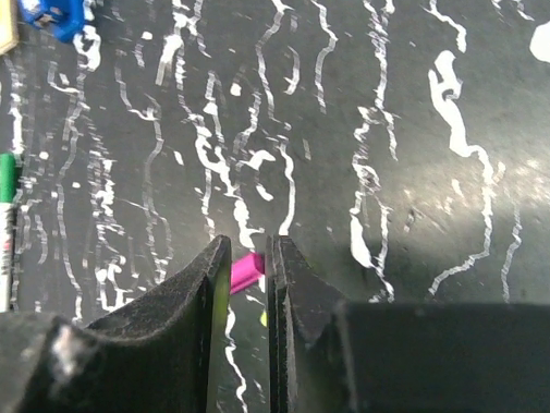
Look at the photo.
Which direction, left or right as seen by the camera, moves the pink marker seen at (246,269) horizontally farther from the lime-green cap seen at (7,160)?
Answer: right
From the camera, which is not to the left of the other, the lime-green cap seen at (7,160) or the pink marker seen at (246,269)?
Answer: the pink marker
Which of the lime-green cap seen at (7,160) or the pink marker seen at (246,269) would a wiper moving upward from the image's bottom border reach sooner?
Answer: the pink marker
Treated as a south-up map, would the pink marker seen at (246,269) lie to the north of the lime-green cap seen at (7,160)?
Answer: yes
